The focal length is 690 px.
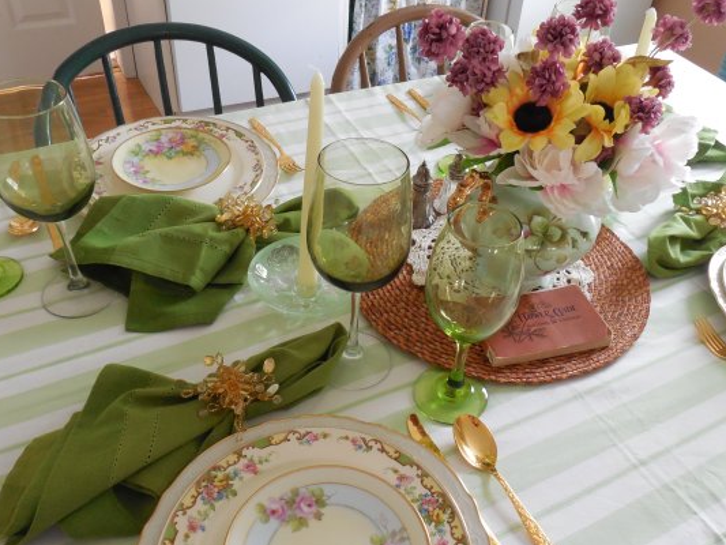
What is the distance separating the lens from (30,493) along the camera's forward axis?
0.57 m

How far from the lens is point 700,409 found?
2.36ft

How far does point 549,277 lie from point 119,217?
0.53 m

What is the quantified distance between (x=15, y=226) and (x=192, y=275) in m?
0.28

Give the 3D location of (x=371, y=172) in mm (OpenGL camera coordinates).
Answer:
(12, 143, -989)

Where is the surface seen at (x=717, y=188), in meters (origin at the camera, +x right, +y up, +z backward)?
(0.52, 0.12, -1.00)

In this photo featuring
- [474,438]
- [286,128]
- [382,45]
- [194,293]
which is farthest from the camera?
[382,45]

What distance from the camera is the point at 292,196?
3.23 ft

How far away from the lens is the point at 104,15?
9.53ft

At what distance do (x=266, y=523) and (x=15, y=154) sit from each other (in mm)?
449

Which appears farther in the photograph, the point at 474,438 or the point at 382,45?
the point at 382,45

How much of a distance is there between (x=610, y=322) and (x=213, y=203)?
0.53 meters

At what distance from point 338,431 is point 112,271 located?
0.36 metres

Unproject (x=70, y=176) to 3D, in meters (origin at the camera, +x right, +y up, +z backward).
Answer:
(-0.31, 0.10, -0.74)

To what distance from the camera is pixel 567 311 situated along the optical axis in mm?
793

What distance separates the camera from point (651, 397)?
73cm

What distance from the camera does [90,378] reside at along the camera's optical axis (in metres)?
0.72

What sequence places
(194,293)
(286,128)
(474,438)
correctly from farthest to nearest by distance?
(286,128) → (194,293) → (474,438)

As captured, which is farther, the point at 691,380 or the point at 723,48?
the point at 723,48

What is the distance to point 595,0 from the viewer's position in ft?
2.45

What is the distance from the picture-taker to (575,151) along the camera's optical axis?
26.4 inches

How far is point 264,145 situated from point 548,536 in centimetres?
67

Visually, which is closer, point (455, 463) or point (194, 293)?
point (455, 463)
